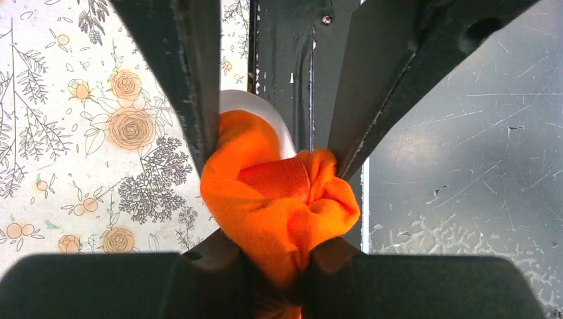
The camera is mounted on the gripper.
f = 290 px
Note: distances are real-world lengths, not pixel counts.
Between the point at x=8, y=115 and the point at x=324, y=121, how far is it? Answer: 28.9 centimeters
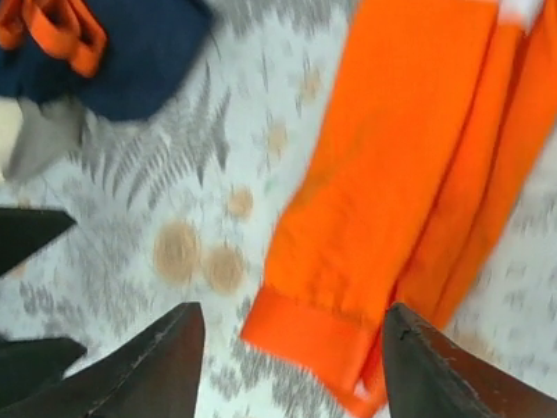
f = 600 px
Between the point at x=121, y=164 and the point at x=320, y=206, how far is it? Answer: 18.7 centimeters
